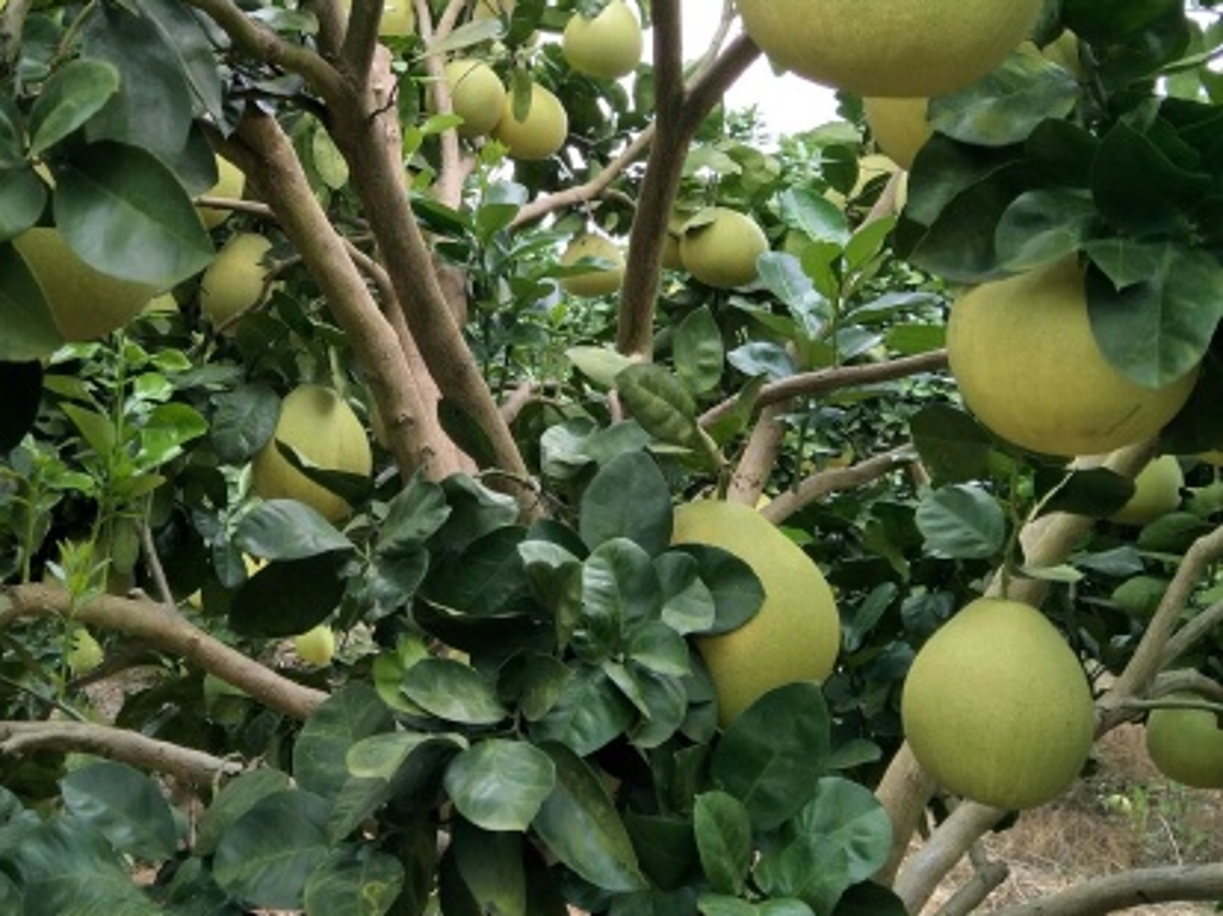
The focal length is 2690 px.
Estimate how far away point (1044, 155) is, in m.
1.627
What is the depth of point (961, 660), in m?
1.926
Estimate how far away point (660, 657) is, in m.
1.702
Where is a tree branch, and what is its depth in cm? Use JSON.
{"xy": [166, 639], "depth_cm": 232.7}
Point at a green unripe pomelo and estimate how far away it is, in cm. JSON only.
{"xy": [778, 619], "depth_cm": 183.7}
